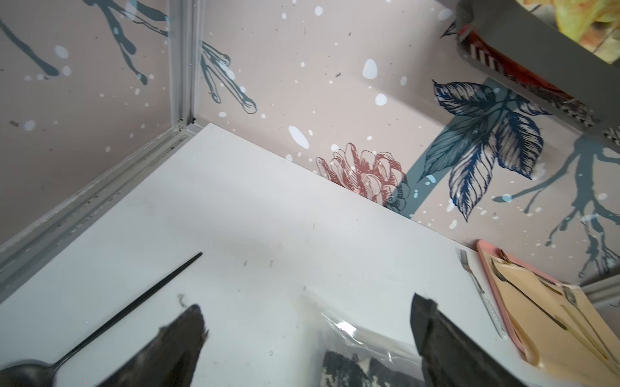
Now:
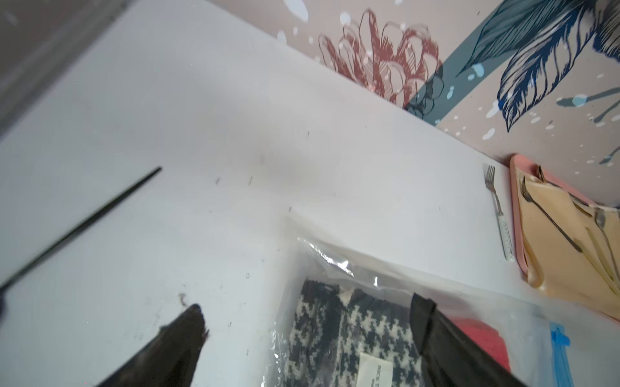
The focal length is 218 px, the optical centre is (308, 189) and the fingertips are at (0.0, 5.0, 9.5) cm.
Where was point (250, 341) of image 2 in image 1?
out of view
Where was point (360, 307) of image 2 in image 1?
[378, 379]
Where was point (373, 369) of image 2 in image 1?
out of view
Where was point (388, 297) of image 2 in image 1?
[402, 369]
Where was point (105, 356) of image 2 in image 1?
out of view
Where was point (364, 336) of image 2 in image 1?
out of view
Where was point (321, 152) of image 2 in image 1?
[326, 240]
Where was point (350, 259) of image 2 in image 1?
[361, 335]
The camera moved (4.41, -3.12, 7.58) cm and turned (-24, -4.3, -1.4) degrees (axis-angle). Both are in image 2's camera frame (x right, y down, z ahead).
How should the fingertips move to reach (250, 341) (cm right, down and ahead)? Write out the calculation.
In image 1: out of view, so can't triangulate
Estimated depth ~ 23.5 cm
Right of the camera ~ -6.3 cm
Down from the camera ~ 15.4 cm
From the fingertips = (right, down, depth) - fingertips = (-6.3, 15.4, 23.5) - (0.0, 5.0, 9.5) = (-6.3, 10.4, 14.0) cm
Would the fingertips close on that exact spot? no
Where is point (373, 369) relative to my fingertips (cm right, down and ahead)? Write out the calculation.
In image 1: out of view, so can't triangulate
Estimated depth ~ 22.9 cm
Right of the camera ~ 6.8 cm
Down from the camera ~ 17.8 cm
From the fingertips = (right, down, depth) - fingertips = (6.8, 17.8, 22.9) - (0.0, 5.0, 9.5) = (6.8, 12.8, 13.4) cm
Would the fingertips close on that exact spot? no
